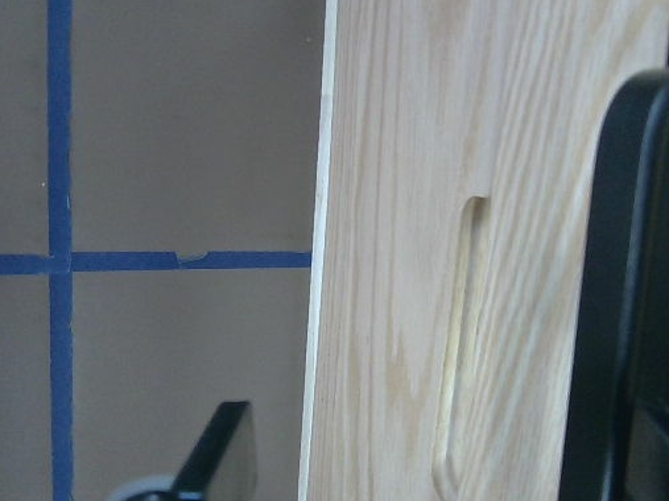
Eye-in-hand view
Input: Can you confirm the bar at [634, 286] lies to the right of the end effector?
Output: yes
